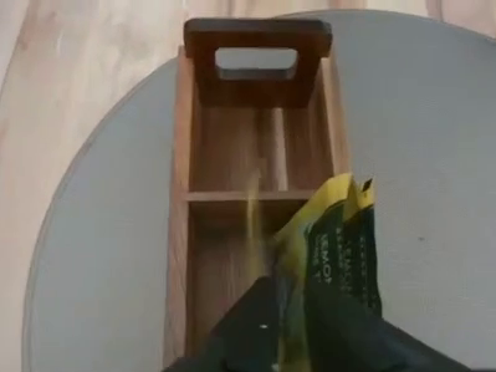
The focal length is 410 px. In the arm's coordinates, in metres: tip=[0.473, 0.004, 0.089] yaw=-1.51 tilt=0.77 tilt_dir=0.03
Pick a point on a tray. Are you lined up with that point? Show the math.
Tray: at (187, 203)
Going straight down, the gripper lands at: (270, 342)
Error right in the image: about -0.037 m
Error up in the image: about 0.049 m
Image right, in the arm's axes = (cos(yaw), sin(yaw)) = (cos(-1.51), sin(-1.51)) = (0.061, -0.998)
Image up, in the arm's axes = (-sin(yaw), cos(yaw)) = (0.998, 0.061)
Move = error right * image right + error up * image up = -0.037 * (0.061, -0.998) + 0.049 * (0.998, 0.061) = (0.047, 0.040) m
New position = tip + move = (0.473, 0.004) + (0.047, 0.040) = (0.520, 0.044) m
Distance to move = sqrt(0.047^2 + 0.040^2) = 0.062 m
Lined up (within 0.02 m)? 0.062 >= 0.02, so no
